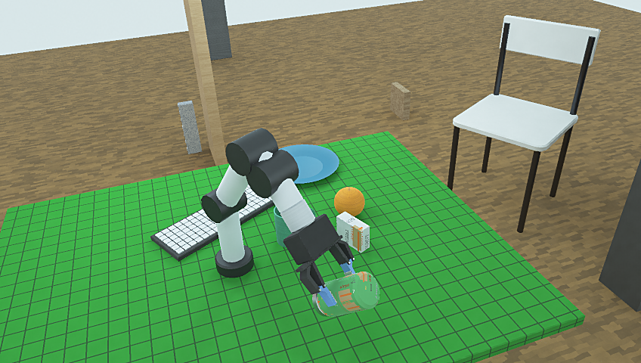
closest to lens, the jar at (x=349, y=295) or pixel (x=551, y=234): the jar at (x=349, y=295)
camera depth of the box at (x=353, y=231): 122 cm
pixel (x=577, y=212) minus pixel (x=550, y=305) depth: 138 cm
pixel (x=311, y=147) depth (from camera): 166 cm
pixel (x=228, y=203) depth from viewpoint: 106 cm
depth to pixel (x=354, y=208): 131 cm
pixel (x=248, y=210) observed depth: 137 cm
